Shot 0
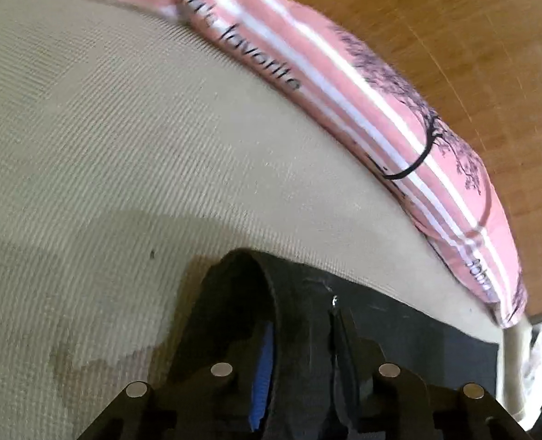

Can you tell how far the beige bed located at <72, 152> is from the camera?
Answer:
It's roughly 11 cm from the lens.
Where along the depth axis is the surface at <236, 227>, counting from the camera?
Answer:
Somewhere near 16 cm.
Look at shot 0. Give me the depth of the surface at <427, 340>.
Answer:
24 cm, roughly.
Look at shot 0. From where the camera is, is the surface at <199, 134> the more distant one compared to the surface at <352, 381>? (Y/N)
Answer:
Y
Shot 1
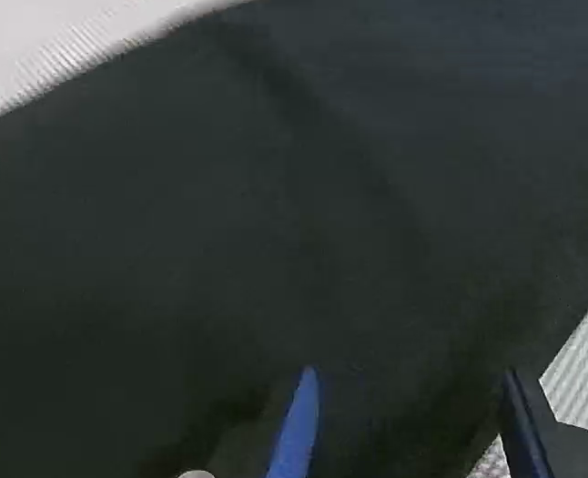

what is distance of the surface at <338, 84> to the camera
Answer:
Its depth is about 22 cm.
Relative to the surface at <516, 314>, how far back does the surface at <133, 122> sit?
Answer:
Estimated 4 cm.
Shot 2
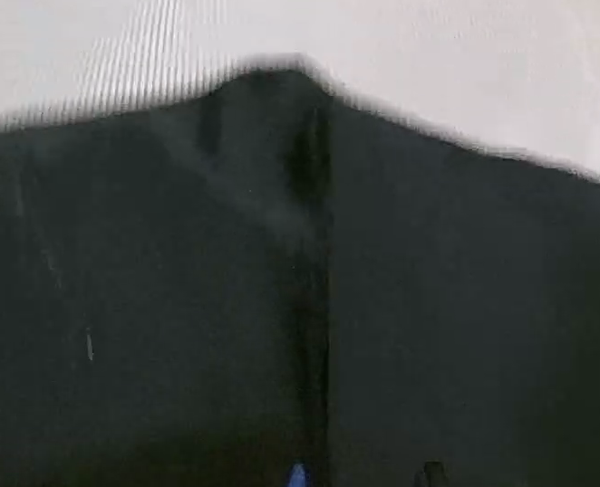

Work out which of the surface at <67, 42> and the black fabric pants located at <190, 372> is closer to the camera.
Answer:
It looks like the black fabric pants located at <190, 372> is nearer.
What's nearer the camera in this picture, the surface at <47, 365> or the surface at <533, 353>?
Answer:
Closer: the surface at <47, 365>
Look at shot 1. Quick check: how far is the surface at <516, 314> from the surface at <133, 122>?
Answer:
Somewhere around 15 cm.
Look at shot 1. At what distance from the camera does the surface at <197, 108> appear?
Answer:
The camera is 21 cm from the surface at <197, 108>.
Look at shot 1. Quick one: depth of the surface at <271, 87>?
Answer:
Its depth is about 21 cm.
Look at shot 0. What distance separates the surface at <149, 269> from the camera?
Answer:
Somewhere near 12 cm.
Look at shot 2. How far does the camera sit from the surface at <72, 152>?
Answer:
It's 20 cm away.
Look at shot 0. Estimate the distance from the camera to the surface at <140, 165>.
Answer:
I'd say 13 cm.
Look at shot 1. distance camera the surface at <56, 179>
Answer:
Depth: 19 cm.
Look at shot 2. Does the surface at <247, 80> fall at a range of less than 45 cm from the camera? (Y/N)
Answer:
Y
